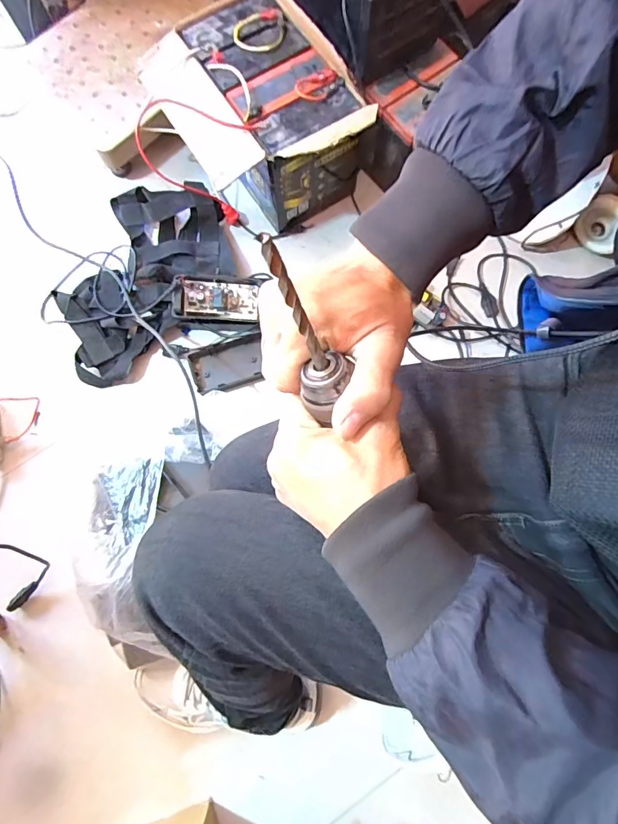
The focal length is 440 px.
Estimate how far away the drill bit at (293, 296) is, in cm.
23.1
